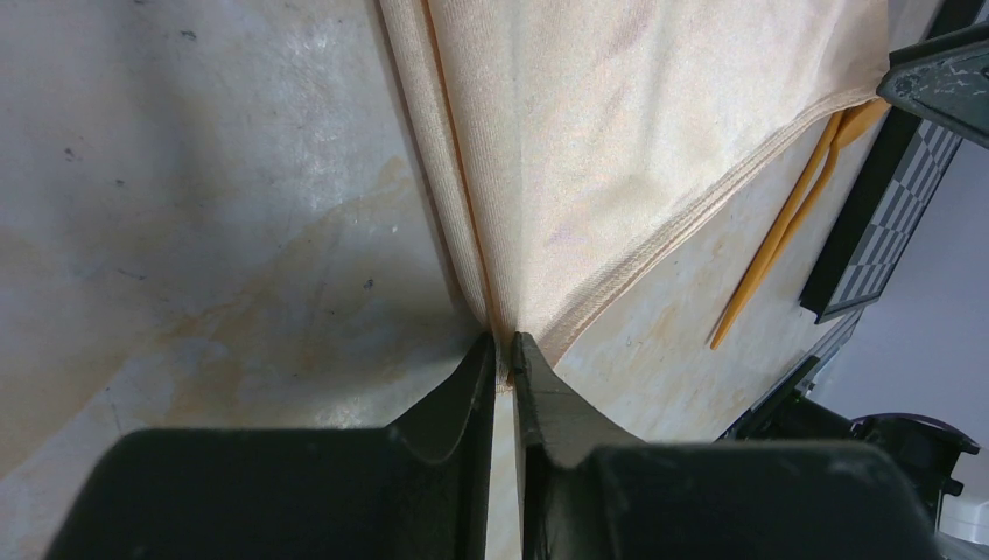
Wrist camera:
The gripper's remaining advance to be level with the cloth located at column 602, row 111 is 4.5 centimeters.
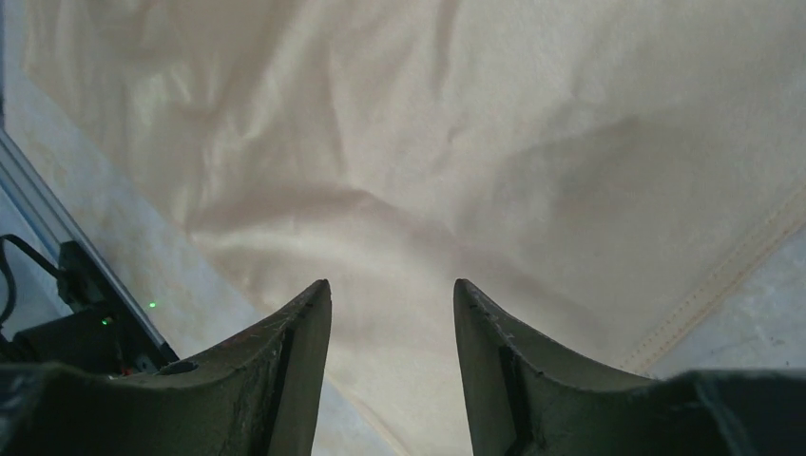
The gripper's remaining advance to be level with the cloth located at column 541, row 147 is 4.1 centimeters.
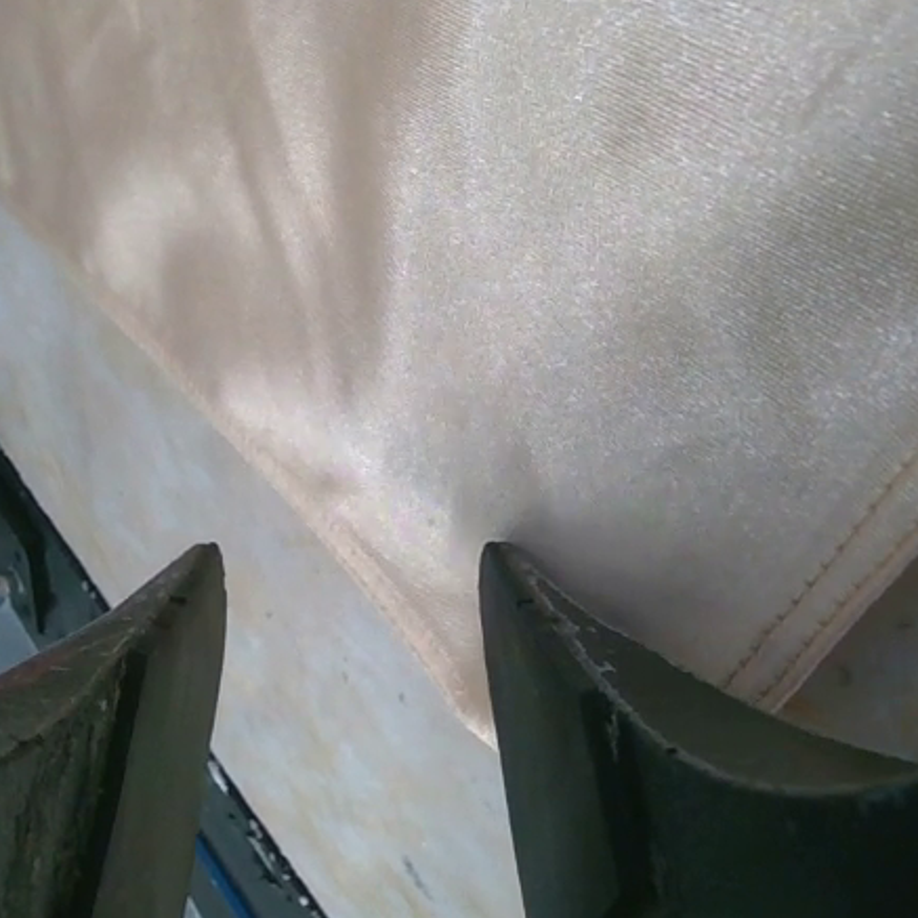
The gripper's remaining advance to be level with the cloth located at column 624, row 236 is 0.9 centimeters.
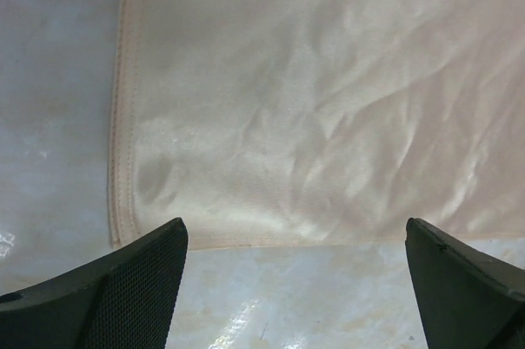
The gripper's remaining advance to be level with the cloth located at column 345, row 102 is 8.7 centimeters.
